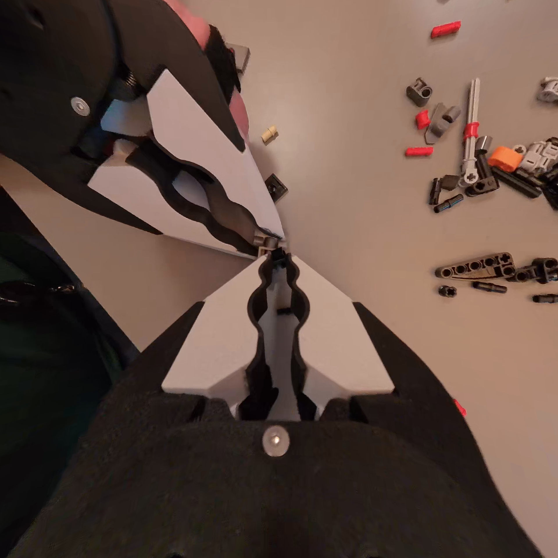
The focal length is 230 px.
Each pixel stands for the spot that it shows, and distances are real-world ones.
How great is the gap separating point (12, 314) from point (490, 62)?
397 millimetres

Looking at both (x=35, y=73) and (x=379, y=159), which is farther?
(x=379, y=159)

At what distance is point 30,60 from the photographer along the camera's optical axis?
0.268 ft

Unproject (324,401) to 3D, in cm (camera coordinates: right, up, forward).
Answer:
(1.4, -3.7, 7.1)

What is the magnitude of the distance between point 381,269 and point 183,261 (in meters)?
0.151

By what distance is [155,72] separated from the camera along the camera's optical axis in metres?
0.090

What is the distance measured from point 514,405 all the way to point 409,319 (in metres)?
0.082

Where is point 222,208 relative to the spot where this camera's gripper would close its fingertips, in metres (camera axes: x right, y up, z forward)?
(-0.045, 0.040, 0.030)

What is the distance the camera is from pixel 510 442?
152 millimetres

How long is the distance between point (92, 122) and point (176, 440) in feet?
0.409

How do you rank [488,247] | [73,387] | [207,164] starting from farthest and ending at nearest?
1. [73,387]
2. [488,247]
3. [207,164]

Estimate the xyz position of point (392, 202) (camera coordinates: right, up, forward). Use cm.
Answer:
(7.7, 5.2, 15.9)

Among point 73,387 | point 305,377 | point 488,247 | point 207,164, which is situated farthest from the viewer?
point 73,387

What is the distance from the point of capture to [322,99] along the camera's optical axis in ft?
0.540

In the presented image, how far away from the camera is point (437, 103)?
0.490 ft

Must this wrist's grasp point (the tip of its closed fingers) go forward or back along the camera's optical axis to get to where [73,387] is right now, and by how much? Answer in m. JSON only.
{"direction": "forward", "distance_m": 0.070}

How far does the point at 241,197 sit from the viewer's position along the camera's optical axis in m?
0.129

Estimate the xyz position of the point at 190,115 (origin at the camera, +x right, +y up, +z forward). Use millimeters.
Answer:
(-38, 71, 101)

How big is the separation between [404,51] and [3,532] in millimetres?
435

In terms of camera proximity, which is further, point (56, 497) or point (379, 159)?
point (379, 159)

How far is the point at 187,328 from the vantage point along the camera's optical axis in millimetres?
81

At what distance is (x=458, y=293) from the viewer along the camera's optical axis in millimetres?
154

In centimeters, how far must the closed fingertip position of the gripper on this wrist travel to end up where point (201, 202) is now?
7.4

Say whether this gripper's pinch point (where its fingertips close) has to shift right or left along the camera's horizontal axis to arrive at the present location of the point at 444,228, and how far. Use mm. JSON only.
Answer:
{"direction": "right", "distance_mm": 108}

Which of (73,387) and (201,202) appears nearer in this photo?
(201,202)

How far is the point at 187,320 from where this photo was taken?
0.084 m

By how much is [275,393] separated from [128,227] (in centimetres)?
18.2
